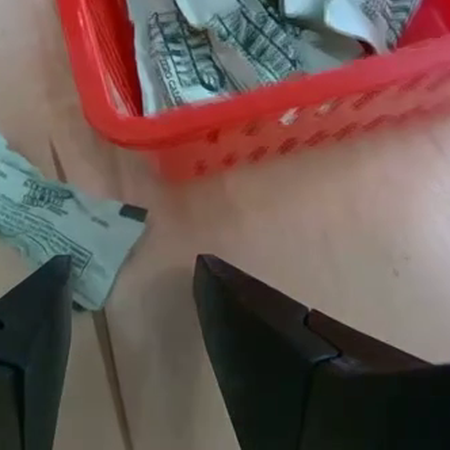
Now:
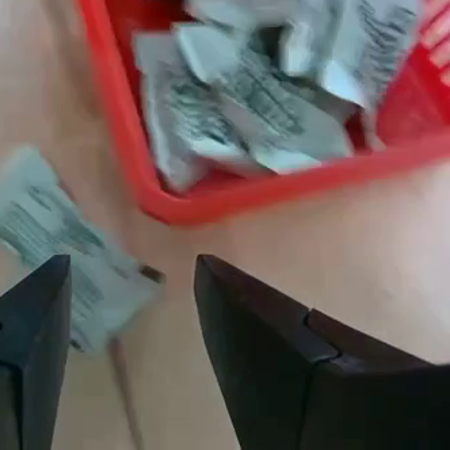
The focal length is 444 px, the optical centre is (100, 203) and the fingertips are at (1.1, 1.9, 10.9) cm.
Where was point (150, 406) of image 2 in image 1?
[139, 376]
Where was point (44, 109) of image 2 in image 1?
[32, 70]
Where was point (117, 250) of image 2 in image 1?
[93, 198]
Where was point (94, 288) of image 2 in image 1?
[79, 249]
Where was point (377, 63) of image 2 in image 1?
[391, 1]
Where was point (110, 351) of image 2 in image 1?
[96, 318]
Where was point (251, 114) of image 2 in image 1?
[247, 60]
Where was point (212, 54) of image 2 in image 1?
out of view
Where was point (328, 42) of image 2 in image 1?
out of view
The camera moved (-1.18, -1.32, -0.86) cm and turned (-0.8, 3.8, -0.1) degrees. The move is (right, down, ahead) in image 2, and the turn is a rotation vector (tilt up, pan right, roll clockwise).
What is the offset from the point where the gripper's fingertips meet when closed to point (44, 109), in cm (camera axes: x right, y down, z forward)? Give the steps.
Same point in image 1: (32, 70)
Lens distortion: small
With the camera's turn undone = (32, 70) rotated by (0.8, -3.8, 0.1) degrees = (1, 61)
Shift in y = 61 - 109 = -48 px
Pixels from centre = 61 - 203 = -142 px
Depth = (focal length * move down - pixels from centre * move ahead) / shift = (444 * (-1.32) - (-142) * (-0.86)) / (-48) = (-586.08 - 122.12) / (-48) = -708.2 / (-48) = 14.8 cm
Right of the camera = (x - centre x) * depth / focal length = (44 - 100) * 14.8 / 444 = -1.9 cm
Down from the camera = (y - centre y) * depth / focal length = (109 - 203) * 14.8 / 444 = -3.1 cm
From the fingertips = (right, down, depth) - fingertips = (-1.9, -3.1, 14.8) - (1.1, 1.9, 10.9) = (-3.0, -5.0, 3.9) cm
Would the fingertips close on that exact spot? no
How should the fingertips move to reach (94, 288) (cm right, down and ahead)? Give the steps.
Same point in image 1: (79, 249)
Lens distortion: small
With the camera's turn undone = (79, 249) rotated by (0.8, -3.8, 0.1) degrees = (49, 243)
Shift in x = 49 - 94 = -45 px
Pixels from centre = 49 - 100 = -51 px
Depth = (focal length * move right - pixels from centre * move ahead) / shift = (444 * (-1.18) - (-51) * (-0.86)) / (-45) = (-523.92 - 43.86) / (-45) = -567.78 / (-45) = 12.6 cm
Right of the camera = (x - centre x) * depth / focal length = (94 - 100) * 12.6 / 444 = -0.2 cm
Down from the camera = (y - centre y) * depth / focal length = (288 - 203) * 12.6 / 444 = 2.4 cm
From the fingertips = (right, down, depth) - fingertips = (-0.2, 2.4, 12.6) - (1.1, 1.9, 10.9) = (-1.3, 0.5, 1.7) cm
Would the fingertips close on that exact spot? maybe
